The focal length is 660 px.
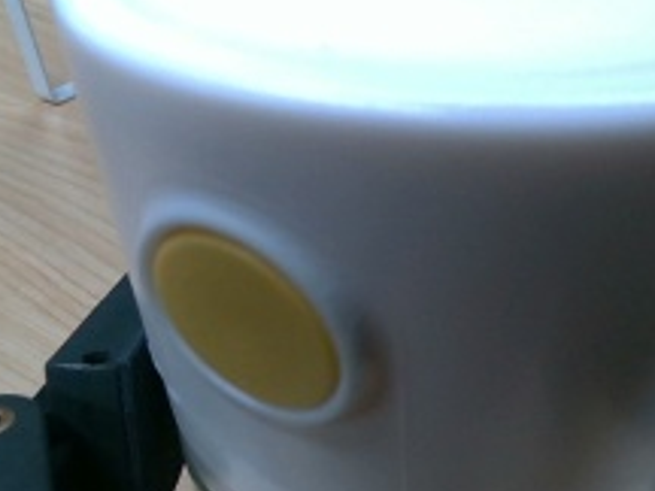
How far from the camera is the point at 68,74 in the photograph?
1.039ft

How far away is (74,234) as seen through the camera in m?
0.228

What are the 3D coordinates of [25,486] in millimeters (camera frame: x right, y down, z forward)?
(-26, 21, 59)

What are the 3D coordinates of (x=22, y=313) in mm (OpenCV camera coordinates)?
(-91, 20, 200)

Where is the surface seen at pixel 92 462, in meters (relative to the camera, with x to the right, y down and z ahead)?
(-0.025, 0.024, 0.073)

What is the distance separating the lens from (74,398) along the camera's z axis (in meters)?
0.071

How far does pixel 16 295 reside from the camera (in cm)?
20.6

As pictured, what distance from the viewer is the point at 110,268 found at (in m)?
0.214

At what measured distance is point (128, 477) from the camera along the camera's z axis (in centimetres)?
7.3

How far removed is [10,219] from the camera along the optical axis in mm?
235

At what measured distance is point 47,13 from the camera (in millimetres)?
376

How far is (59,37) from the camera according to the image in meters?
0.350
